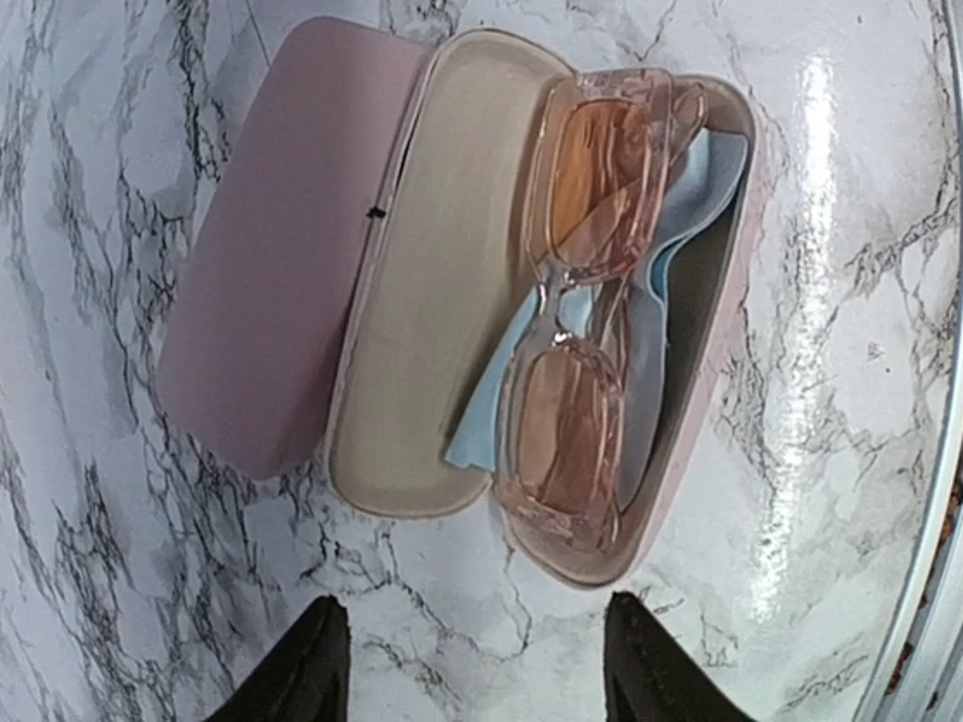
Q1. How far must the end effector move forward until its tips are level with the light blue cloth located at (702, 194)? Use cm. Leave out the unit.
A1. 9.1

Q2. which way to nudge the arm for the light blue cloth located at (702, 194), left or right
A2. right

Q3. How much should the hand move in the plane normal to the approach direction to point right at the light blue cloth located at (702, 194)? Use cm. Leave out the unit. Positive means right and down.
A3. 6.4, -5.5

